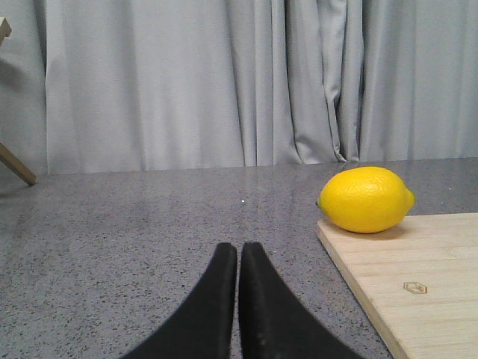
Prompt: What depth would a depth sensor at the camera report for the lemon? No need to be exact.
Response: approximately 351 millimeters

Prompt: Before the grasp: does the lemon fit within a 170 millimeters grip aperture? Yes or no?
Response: yes

